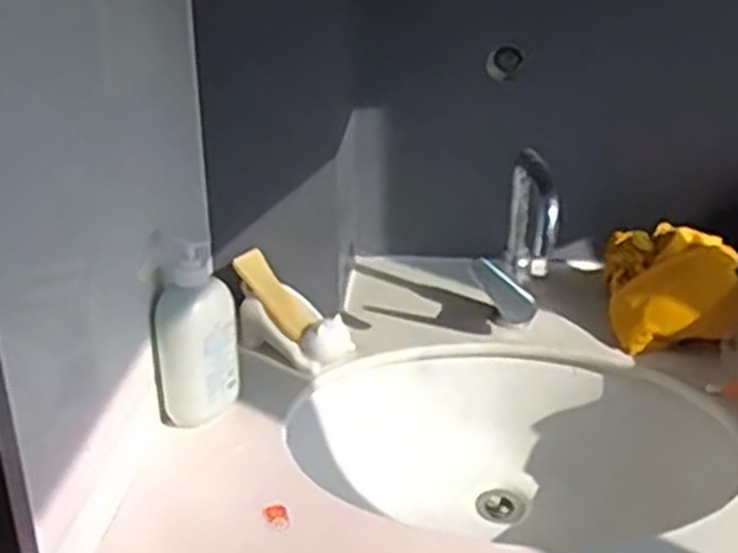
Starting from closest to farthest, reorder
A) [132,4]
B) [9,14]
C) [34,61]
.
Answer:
[9,14]
[34,61]
[132,4]

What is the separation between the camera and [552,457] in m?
1.136

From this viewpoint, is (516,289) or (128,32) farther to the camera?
(516,289)

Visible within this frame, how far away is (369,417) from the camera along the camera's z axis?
43.54 inches

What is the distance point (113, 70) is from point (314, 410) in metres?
0.453

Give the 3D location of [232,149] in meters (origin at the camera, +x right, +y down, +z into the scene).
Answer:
(-0.170, -0.159, 1.142)

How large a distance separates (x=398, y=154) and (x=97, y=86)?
20.13 inches

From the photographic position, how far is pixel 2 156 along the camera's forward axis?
80.8 centimetres

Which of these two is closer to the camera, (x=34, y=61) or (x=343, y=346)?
(x=34, y=61)

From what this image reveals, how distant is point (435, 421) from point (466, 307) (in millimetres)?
165

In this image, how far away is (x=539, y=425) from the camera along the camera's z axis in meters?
1.143

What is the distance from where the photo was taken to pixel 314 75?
45.04 inches

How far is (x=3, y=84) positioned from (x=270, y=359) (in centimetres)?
46.9

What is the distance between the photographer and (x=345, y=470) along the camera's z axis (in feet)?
3.584

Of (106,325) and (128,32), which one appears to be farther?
(106,325)

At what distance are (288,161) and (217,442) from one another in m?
0.400

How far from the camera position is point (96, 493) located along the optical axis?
2.648 feet

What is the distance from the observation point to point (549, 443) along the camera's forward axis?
1140mm

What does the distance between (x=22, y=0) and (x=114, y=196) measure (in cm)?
33.3

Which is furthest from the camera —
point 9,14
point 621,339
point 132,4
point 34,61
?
point 621,339

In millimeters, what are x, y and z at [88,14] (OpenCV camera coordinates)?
(-233, -217, 757)

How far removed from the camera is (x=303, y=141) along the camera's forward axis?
1.186 m

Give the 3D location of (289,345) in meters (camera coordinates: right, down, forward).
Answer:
(-0.095, 0.083, 1.103)
